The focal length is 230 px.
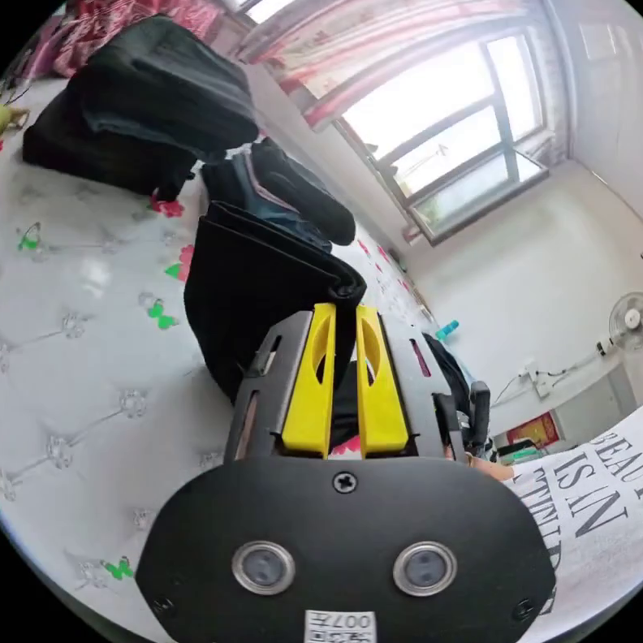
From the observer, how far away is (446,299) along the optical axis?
6.194ft

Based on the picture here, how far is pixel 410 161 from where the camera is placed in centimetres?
162.8

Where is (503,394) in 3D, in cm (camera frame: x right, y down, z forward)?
(142.9, 62.2, 140.4)

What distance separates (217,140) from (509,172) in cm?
255.1

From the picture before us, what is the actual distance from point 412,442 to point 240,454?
0.052 m

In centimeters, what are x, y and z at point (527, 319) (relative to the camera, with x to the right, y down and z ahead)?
(165.5, 1.4, 137.2)

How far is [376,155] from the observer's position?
1589mm

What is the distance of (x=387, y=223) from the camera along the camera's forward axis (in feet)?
6.182

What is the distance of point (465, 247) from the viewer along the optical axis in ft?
5.970

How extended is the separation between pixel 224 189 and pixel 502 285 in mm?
2085

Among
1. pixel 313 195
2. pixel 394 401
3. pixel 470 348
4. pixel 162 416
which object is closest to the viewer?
pixel 394 401

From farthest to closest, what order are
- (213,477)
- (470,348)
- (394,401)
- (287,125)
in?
(470,348), (287,125), (394,401), (213,477)

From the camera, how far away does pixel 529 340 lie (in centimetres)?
133.6

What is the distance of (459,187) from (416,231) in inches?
25.93

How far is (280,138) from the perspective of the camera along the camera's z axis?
122.1 cm

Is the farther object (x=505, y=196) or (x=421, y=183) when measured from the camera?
(x=421, y=183)

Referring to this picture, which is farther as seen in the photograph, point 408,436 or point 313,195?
point 313,195

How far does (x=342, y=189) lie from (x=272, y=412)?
6.085 ft

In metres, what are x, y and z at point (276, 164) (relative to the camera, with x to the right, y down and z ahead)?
(-0.102, -0.322, 0.404)

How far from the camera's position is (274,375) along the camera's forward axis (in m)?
0.083

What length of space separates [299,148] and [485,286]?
1.875m

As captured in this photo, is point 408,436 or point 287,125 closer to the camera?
point 408,436

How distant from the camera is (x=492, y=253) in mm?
1635
